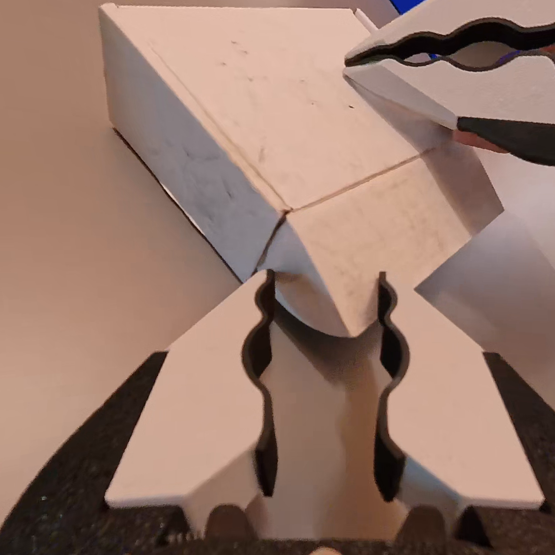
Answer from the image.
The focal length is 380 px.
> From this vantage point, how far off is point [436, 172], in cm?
18.6 cm
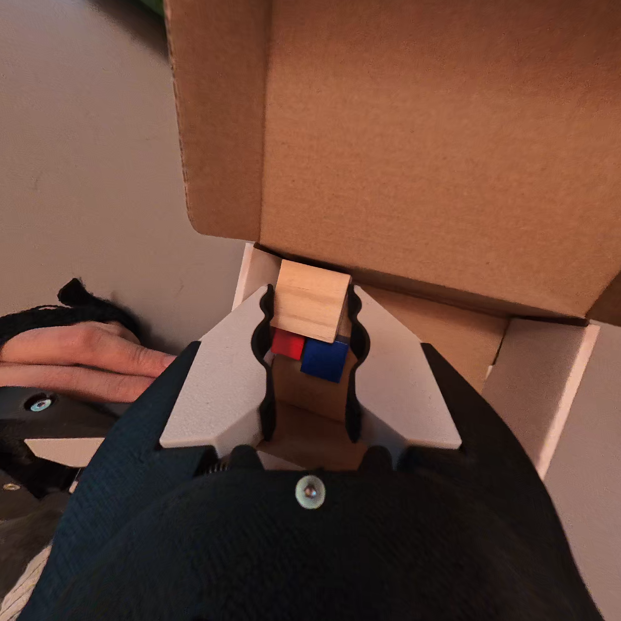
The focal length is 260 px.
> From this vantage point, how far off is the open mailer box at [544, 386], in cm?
11.9 cm
